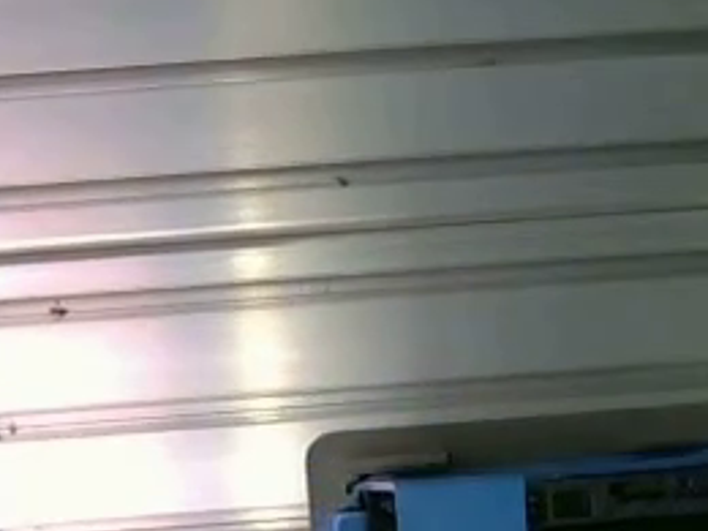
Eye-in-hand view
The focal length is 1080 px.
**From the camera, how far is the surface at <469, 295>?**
approx. 37.9 cm

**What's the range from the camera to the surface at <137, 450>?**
approx. 37.8 cm

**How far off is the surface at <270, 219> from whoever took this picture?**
approx. 38.9 cm

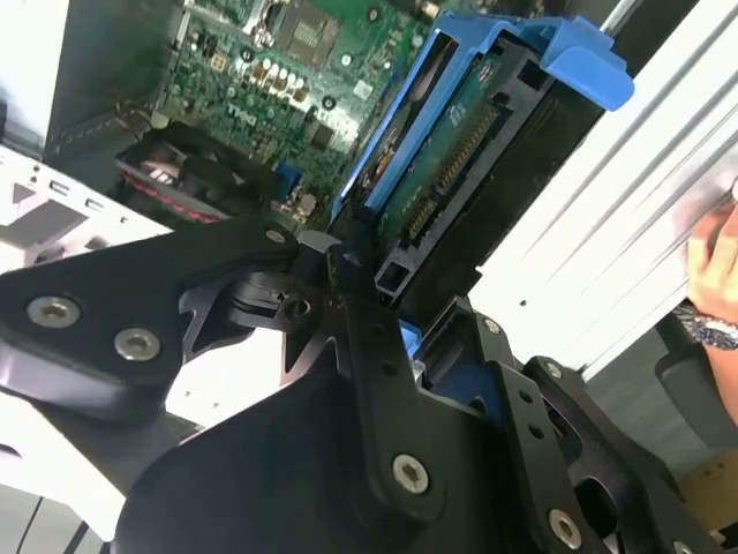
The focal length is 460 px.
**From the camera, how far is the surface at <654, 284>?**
approx. 47.6 cm

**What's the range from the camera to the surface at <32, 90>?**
approx. 25.3 cm

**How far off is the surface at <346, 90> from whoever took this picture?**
approx. 37.6 cm

